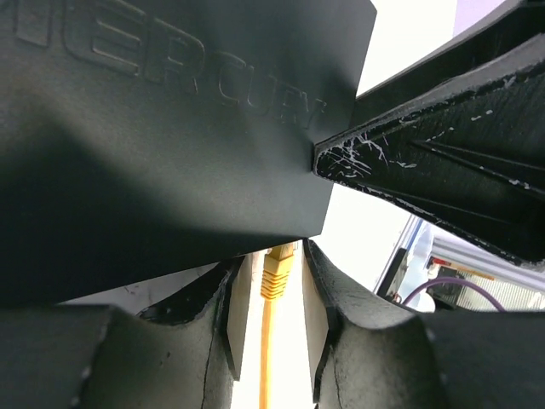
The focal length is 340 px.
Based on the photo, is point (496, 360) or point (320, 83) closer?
point (496, 360)

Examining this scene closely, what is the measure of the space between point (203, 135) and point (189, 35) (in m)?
0.02

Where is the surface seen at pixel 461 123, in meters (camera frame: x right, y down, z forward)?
(0.056, -0.025, 0.100)

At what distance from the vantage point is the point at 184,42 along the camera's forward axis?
2.69 inches

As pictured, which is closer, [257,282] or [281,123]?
[281,123]

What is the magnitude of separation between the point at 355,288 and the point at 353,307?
15 millimetres

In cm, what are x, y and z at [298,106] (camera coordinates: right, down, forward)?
(0.7, -3.3, 11.0)

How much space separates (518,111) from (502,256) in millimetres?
45

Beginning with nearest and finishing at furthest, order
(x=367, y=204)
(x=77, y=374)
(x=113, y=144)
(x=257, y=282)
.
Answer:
(x=77, y=374) → (x=113, y=144) → (x=257, y=282) → (x=367, y=204)

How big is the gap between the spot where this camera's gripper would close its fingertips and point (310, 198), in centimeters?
2.9

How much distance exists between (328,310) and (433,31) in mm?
325

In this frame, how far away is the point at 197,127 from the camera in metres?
0.08

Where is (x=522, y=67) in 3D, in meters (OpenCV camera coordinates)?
(0.061, -0.035, 0.083)

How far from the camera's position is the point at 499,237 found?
0.11m

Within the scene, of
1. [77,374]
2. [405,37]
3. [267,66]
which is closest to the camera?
[77,374]

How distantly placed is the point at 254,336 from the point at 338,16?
160 mm

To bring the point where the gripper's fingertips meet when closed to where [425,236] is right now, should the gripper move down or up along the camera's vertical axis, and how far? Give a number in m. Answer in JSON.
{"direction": "down", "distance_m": 0.038}

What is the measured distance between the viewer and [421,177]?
4.49 inches

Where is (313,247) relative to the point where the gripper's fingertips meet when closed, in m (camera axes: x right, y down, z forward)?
(0.016, -0.002, -0.017)

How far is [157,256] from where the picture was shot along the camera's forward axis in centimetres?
7.9

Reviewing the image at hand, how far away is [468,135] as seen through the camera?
101mm

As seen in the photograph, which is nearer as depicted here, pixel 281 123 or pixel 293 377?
pixel 281 123

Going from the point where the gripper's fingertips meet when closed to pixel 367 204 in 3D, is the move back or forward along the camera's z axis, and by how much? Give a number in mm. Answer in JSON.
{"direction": "forward", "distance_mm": 138}

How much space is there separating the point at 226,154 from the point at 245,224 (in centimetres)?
2.6

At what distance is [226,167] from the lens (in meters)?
0.09

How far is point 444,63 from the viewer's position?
12.7 cm

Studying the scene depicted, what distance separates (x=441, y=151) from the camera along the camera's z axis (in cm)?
10.7
